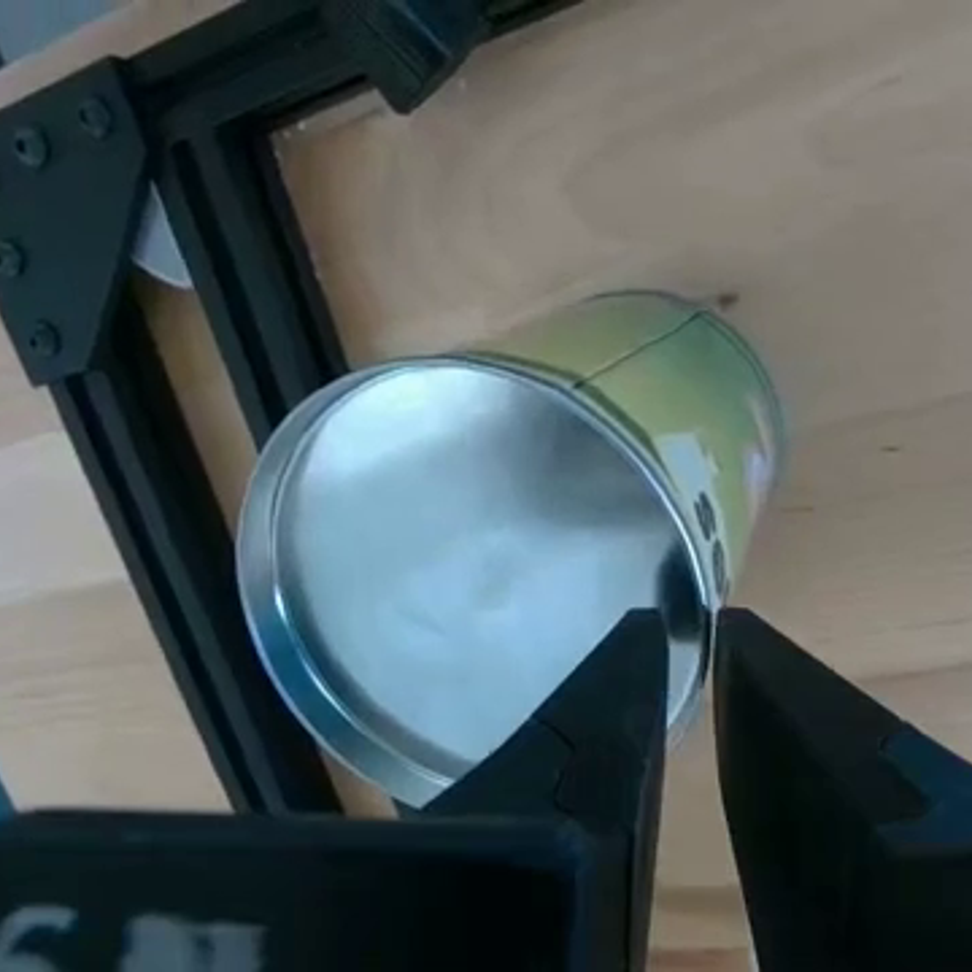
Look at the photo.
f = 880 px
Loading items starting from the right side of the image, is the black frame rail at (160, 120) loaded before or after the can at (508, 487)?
After.
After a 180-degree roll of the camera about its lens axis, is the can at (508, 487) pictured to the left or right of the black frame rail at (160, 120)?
Left.
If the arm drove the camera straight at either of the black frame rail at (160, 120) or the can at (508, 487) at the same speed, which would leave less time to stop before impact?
The can.
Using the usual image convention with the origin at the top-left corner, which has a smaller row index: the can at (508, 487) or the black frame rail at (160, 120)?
The black frame rail.
